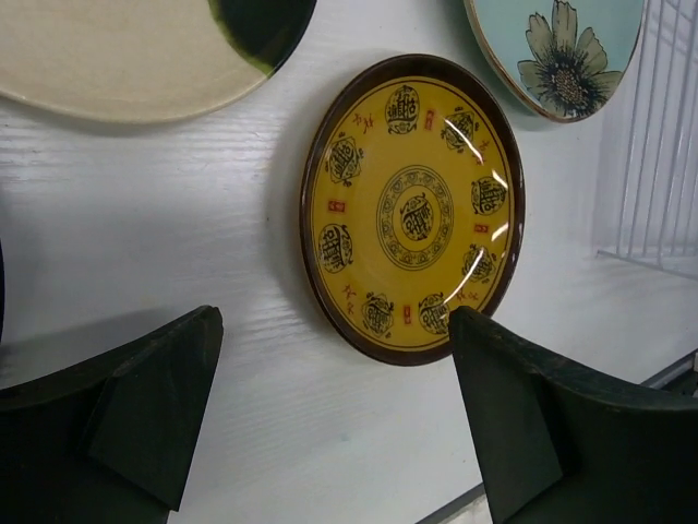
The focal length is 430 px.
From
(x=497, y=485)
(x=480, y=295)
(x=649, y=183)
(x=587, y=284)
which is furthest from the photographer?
(x=649, y=183)

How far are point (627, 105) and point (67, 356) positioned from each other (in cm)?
41.6

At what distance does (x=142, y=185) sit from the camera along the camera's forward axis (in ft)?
0.491

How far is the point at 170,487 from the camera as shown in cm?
11.1

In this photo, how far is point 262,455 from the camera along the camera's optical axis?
18.9 cm

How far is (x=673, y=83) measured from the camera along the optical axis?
39.4 centimetres

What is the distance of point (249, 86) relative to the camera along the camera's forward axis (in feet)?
0.497

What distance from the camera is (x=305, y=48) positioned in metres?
0.180

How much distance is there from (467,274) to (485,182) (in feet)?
0.177

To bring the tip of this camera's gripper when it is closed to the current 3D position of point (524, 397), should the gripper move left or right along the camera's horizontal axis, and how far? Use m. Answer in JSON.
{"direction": "right", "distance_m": 0.042}

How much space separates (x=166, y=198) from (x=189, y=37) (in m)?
0.057

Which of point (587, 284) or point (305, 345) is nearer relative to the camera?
point (305, 345)

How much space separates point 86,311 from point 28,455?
9.2 centimetres

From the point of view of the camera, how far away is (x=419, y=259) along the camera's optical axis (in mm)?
225

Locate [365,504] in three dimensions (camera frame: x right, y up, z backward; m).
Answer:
(0.007, -0.128, -0.229)

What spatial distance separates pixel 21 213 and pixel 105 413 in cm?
8.6

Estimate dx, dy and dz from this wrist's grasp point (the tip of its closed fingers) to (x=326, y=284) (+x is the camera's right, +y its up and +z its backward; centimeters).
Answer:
(-0.5, 0.9, -4.0)

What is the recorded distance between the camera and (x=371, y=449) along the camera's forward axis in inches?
8.94

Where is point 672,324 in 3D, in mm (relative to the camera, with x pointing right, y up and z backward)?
(351, -62, -462)

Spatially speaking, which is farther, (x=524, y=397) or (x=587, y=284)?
(x=587, y=284)

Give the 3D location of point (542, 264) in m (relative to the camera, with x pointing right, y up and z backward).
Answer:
(0.135, 0.002, -0.301)

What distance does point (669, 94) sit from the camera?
0.391 m

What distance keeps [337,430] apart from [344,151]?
0.442 feet

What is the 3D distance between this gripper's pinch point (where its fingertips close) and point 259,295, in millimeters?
46

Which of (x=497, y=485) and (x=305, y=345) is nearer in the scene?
(x=497, y=485)

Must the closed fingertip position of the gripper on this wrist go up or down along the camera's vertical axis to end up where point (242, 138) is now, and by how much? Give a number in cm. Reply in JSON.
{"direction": "up", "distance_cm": 6.8}

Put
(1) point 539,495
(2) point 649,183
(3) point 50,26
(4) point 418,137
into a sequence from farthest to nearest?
(2) point 649,183, (4) point 418,137, (3) point 50,26, (1) point 539,495
